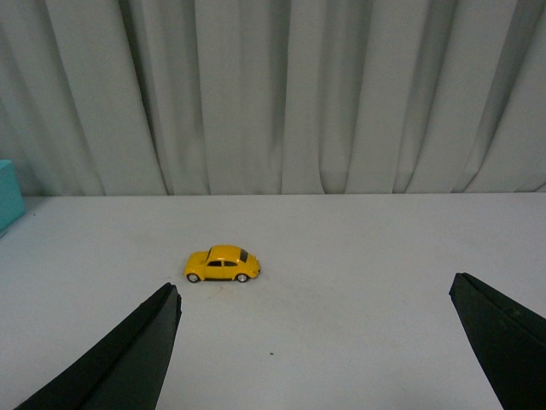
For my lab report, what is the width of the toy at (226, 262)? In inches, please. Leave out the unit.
1.8
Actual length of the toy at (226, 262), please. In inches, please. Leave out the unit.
3.9
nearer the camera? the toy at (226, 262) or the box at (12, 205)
toy
